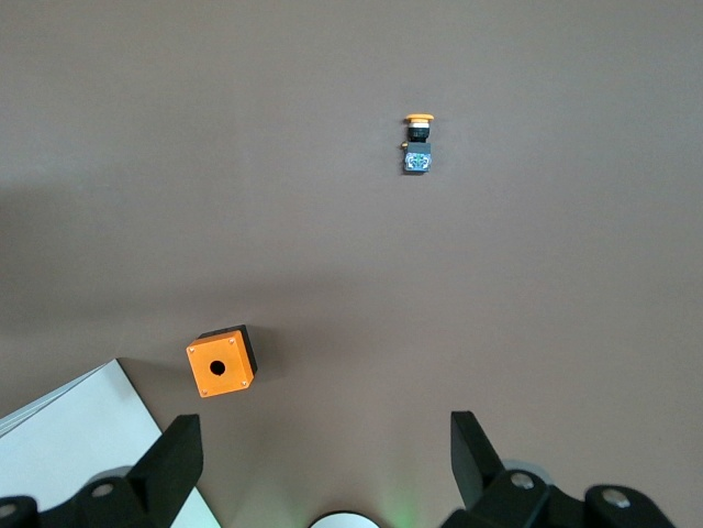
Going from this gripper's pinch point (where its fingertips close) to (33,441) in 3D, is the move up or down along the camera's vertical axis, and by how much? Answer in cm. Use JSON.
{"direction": "down", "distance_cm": 13.1}

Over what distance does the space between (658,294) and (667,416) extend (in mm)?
205

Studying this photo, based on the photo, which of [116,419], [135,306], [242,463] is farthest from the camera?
[242,463]

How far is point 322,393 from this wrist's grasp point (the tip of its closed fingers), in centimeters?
52.8

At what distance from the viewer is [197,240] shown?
0.634m

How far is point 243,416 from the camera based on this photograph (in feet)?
2.220

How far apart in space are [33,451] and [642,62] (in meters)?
0.905

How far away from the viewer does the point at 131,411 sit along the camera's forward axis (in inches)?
24.72

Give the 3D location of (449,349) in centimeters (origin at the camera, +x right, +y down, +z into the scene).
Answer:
(14.9, 13.0, 66.0)

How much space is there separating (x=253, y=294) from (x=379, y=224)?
0.218m

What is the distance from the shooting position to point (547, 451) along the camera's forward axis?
68.8cm

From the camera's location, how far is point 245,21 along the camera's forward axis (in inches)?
23.00

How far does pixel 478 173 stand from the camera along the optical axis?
0.618 m

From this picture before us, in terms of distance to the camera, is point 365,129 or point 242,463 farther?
point 242,463

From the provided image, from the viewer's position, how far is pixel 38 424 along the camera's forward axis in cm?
47.5

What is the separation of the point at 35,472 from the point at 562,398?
2.318ft

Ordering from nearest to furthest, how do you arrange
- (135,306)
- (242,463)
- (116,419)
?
(116,419)
(135,306)
(242,463)

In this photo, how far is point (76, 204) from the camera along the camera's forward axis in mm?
625

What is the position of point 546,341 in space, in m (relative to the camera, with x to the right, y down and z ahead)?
(0.299, 0.118, 0.658)

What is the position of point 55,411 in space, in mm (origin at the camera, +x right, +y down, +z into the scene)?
(-357, 175, 503)

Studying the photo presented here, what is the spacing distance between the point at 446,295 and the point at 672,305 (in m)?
0.351

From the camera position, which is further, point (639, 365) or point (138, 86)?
point (639, 365)

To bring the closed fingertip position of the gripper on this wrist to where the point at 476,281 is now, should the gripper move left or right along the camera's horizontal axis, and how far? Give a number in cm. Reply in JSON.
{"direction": "right", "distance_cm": 19.6}

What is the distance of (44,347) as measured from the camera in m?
0.656

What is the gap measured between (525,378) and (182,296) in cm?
54.8

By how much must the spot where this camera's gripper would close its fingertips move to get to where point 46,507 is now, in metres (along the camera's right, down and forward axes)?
(-0.306, 0.190, 0.272)
